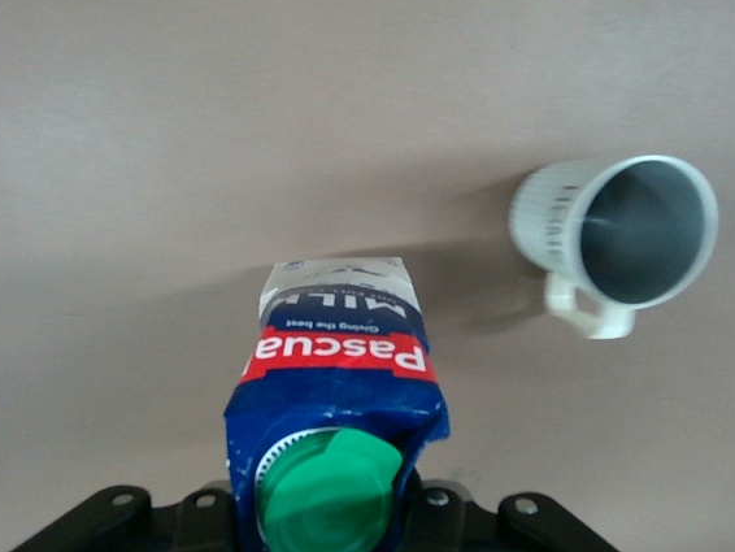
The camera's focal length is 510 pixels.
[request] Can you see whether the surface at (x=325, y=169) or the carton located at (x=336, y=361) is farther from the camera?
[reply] the surface at (x=325, y=169)
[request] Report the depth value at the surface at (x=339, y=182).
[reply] 34.4 cm
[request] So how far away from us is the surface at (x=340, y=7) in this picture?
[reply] 32.2 cm
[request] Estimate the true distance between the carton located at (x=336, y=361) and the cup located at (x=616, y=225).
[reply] 28.9 cm
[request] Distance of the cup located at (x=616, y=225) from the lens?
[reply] 34.6 cm
